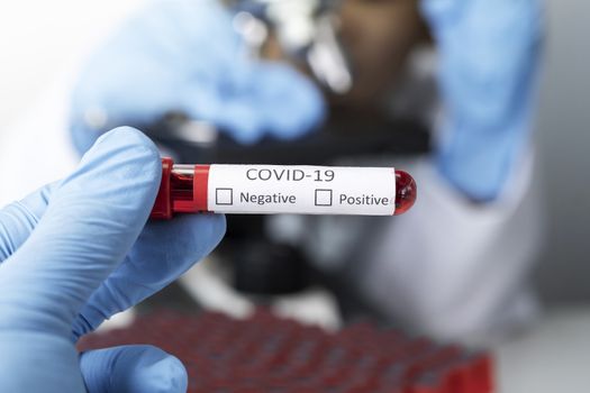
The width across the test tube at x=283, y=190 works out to 1.3 cm.
